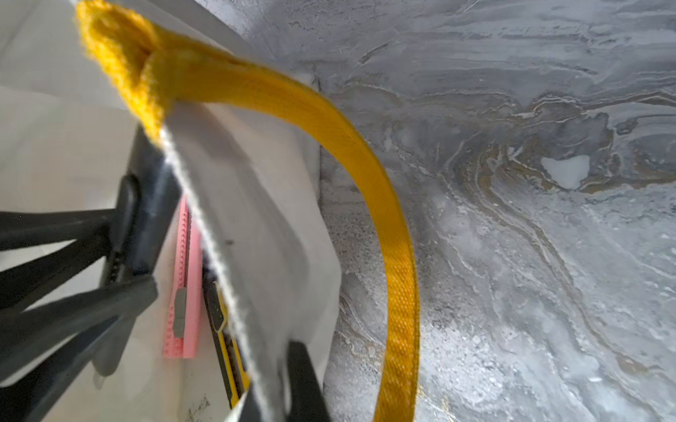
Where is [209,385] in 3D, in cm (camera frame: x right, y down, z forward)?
(-10.5, 12.9, 29.2)

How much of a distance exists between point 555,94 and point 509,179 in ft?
0.173

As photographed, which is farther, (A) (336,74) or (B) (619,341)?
(A) (336,74)

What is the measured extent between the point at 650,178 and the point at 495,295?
0.093 meters

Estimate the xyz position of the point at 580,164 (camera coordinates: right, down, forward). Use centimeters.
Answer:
(13.1, -2.6, 21.5)

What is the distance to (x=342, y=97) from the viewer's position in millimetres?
282

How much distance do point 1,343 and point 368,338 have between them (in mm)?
199

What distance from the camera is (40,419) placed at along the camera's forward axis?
0.127 meters

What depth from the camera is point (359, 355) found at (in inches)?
10.04

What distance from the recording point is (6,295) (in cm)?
13.2

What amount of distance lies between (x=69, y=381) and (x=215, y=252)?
10.8 cm

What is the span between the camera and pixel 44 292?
0.143 m

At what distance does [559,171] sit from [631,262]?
5.1 cm

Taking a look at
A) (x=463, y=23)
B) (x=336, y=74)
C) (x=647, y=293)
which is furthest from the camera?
(x=336, y=74)

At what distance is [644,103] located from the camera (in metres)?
0.206

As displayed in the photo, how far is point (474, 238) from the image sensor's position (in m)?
0.233

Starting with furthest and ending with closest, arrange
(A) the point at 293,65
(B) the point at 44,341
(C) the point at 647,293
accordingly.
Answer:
(A) the point at 293,65
(C) the point at 647,293
(B) the point at 44,341

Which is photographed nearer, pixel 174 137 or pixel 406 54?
pixel 174 137

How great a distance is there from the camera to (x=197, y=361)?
300mm

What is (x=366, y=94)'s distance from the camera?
274mm

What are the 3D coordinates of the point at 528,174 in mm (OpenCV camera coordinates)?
(109, -21, 224)

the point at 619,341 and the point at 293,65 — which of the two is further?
the point at 293,65

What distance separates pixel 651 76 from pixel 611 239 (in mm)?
83
